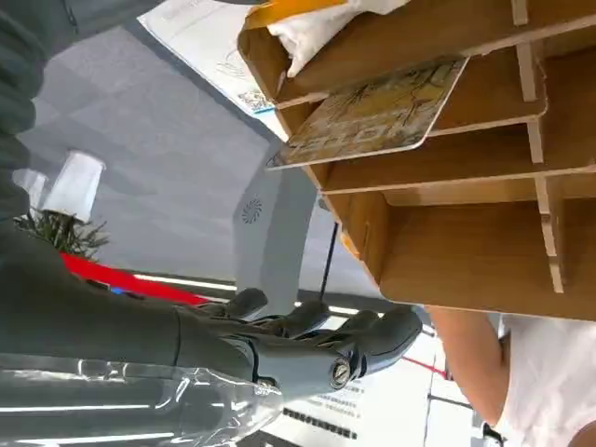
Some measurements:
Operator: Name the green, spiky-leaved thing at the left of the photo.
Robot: It is a plant.
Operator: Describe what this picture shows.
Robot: A dark grey robotic hand is next to a brown compartmented organizer holding a flat printed item, with a grey floor, a plant and a person's arm also in view.
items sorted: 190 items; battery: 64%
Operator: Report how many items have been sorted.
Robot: 190 items
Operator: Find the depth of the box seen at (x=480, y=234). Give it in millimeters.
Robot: 229 millimetres
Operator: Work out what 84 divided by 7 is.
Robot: 12
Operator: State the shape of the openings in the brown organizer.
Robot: They are roughly rectangular.
